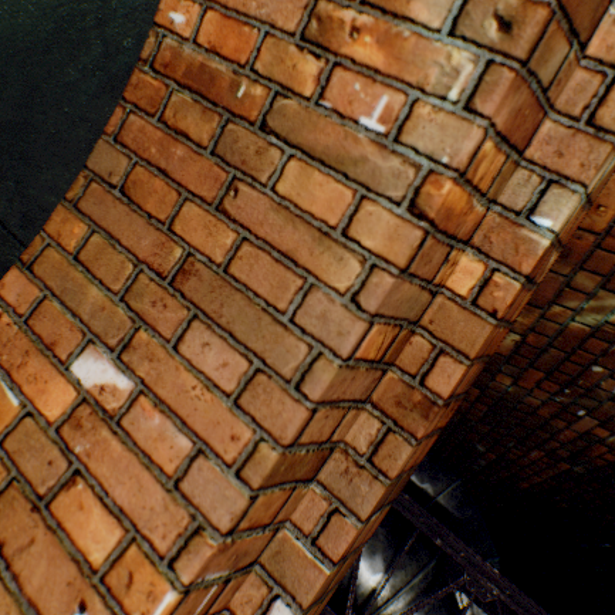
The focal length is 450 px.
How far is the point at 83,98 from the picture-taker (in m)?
1.94

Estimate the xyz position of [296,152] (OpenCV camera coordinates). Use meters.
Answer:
(-0.02, -0.27, 0.75)

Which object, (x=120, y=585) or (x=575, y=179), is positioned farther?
(x=575, y=179)

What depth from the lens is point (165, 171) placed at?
2.85ft

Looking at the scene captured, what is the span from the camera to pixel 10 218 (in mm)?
1951

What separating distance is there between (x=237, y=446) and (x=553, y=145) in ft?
2.54

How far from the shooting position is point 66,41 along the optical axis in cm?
200

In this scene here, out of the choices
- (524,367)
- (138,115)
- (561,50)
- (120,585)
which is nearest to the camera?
(561,50)

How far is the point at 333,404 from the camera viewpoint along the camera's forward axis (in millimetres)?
798

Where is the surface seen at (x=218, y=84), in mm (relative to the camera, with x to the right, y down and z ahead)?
(-167, -419, 816)

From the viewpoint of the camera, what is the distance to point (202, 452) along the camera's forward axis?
2.51 ft

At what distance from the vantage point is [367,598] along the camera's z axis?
2311mm

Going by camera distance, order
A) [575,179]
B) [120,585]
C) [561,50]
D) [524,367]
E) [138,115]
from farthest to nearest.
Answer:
[524,367] > [138,115] > [575,179] > [120,585] > [561,50]

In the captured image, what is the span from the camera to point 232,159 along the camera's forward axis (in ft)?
2.65

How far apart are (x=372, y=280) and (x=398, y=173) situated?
0.17 m

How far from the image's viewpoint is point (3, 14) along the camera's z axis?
2198mm

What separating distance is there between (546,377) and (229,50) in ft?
8.98

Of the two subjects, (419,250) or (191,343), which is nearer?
(419,250)

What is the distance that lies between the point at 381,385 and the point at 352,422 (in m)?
0.10

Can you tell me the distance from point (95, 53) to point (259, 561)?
205 centimetres

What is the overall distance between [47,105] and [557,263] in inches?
95.0

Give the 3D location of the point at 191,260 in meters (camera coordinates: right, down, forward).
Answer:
(-0.21, -0.09, 0.83)

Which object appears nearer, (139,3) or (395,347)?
(395,347)
